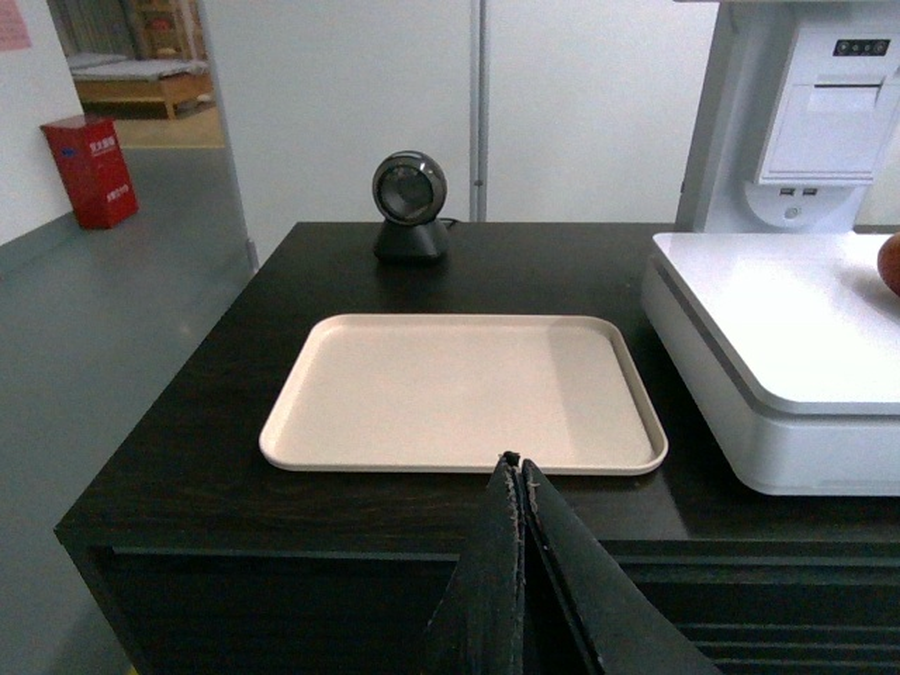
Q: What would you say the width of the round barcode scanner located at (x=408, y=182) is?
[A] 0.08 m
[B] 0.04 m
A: [A] 0.08 m
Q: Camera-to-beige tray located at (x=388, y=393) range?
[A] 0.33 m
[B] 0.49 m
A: [B] 0.49 m
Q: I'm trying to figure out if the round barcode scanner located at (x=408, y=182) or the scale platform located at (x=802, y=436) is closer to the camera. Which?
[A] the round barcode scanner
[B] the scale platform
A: [B] the scale platform
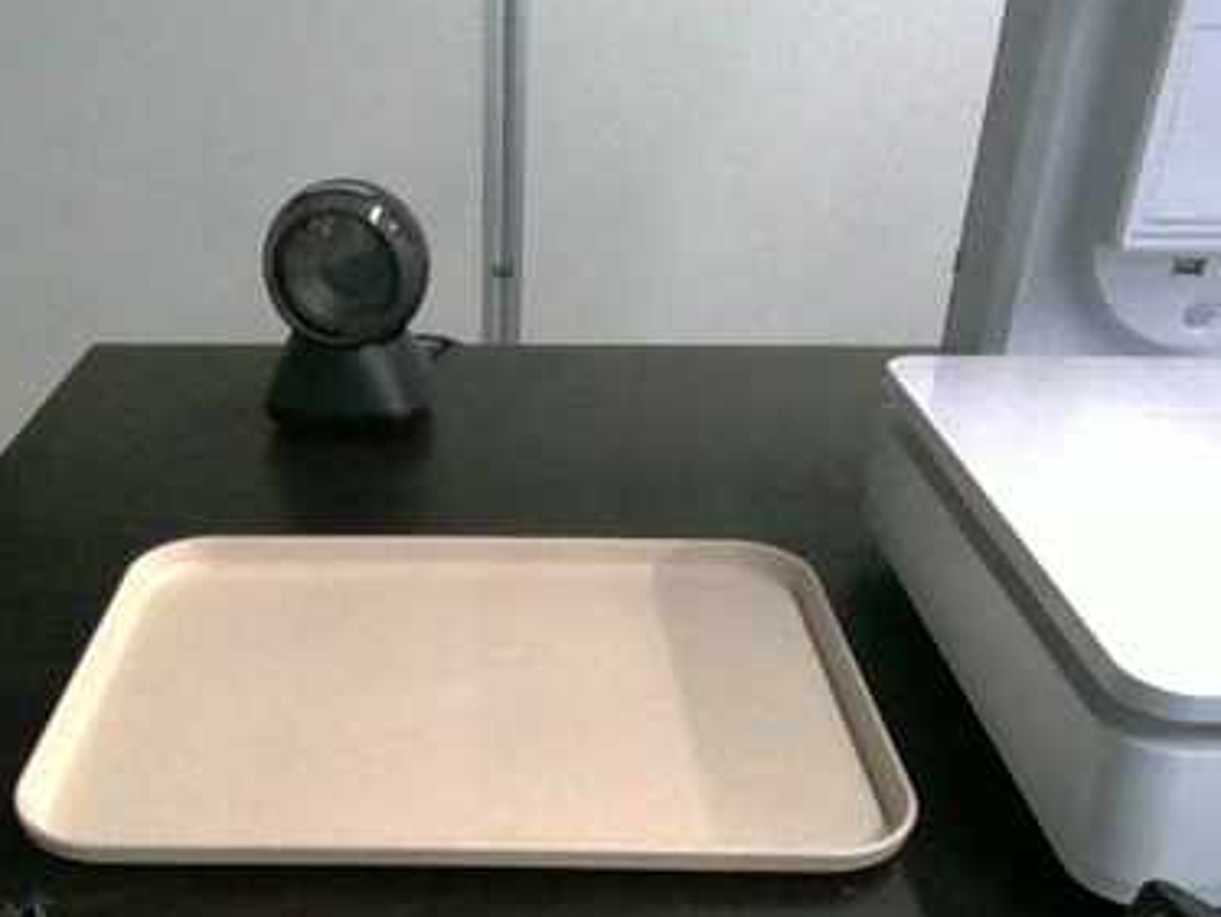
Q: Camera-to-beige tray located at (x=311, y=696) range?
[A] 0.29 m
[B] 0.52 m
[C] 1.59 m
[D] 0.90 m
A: [B] 0.52 m
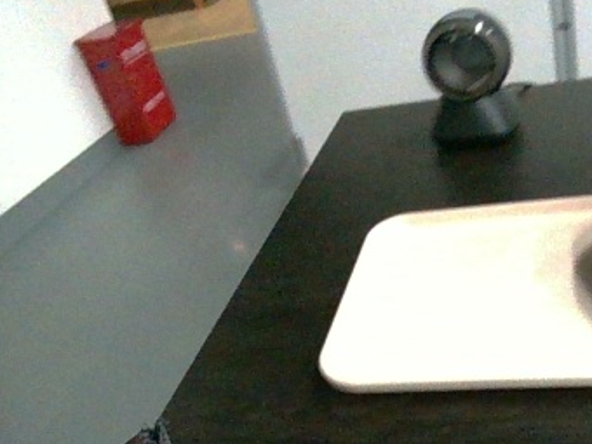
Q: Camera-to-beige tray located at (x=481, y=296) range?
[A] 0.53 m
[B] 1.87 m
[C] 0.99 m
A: [A] 0.53 m
